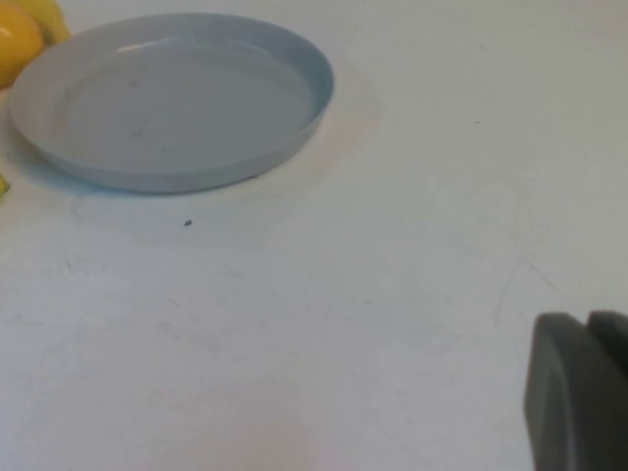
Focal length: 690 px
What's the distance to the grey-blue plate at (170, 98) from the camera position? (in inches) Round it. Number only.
18
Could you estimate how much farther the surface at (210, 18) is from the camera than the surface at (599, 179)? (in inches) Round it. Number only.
4
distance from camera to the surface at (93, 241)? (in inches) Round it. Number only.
14
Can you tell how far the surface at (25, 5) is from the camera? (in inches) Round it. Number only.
19
